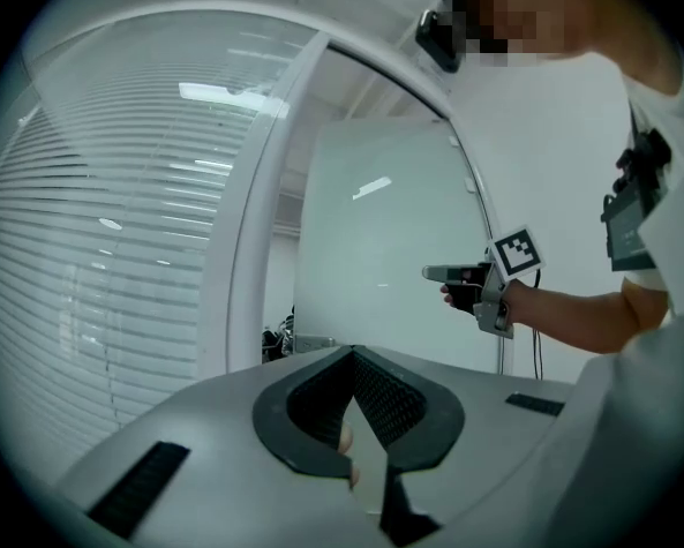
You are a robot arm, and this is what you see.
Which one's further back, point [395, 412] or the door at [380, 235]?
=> door at [380, 235]
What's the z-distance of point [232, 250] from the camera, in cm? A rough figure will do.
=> 17
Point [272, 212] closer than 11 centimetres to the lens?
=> no
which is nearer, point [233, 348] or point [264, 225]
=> point [233, 348]
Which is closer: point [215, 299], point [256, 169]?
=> point [215, 299]
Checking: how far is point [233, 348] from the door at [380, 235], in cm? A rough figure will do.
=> 66
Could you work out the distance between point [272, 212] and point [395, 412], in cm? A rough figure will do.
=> 23
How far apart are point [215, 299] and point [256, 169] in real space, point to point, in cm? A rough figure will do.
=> 17
